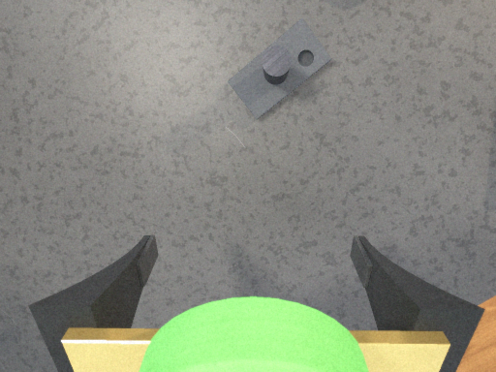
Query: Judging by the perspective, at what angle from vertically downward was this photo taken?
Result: 12°
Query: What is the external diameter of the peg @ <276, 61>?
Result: 2 cm
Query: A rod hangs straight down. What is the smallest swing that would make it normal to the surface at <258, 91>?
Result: 0°
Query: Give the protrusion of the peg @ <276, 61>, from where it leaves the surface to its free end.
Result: 4 cm
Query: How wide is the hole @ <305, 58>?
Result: 1 cm
